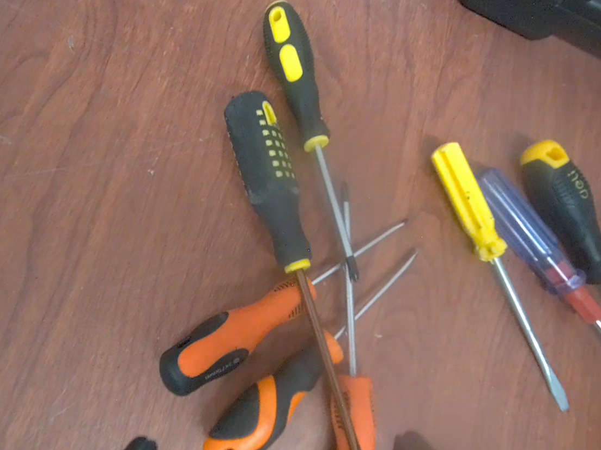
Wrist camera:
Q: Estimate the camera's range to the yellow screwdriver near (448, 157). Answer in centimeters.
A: Close to 21.3 cm.
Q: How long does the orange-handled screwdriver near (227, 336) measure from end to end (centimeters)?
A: 7.4 cm, roughly.
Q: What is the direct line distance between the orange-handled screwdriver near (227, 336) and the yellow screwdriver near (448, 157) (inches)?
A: I'd say 6.2 in.
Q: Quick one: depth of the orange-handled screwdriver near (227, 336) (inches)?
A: About 6.8 in.
